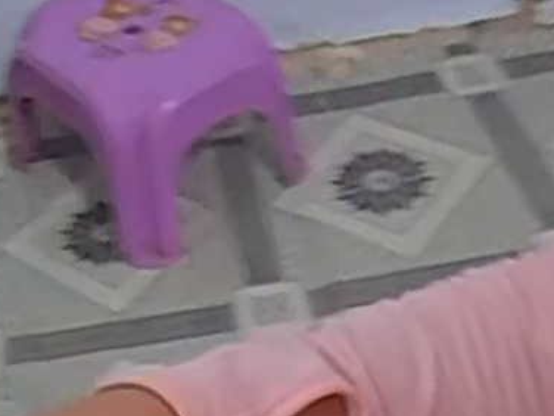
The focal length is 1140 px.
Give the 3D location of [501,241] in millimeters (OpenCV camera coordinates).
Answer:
(279, 43, 1461)

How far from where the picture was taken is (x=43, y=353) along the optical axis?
1344 mm

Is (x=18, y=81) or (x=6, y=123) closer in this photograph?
(x=18, y=81)

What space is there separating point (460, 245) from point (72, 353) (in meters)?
0.504

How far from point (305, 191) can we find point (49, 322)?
39.7cm

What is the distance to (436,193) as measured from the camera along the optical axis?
1.535m

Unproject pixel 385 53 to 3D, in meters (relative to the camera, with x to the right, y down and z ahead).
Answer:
(0.159, -0.229, 1.736)

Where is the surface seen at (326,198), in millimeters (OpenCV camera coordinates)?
(64, -12, 1542)

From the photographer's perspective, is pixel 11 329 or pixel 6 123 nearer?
pixel 11 329

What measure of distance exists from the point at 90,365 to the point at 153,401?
1058mm

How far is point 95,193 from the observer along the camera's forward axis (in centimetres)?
158.8

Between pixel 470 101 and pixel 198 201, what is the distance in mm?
428

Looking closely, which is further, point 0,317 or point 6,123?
point 6,123

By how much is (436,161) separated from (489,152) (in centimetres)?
7.3

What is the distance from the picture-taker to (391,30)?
1.744m

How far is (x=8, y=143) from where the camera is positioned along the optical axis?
1.692m

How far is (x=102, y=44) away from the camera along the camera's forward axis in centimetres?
142.4

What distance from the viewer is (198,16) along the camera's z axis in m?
1.417

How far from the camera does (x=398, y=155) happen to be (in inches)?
62.35

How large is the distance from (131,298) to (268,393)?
1099mm

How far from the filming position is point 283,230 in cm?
150.0
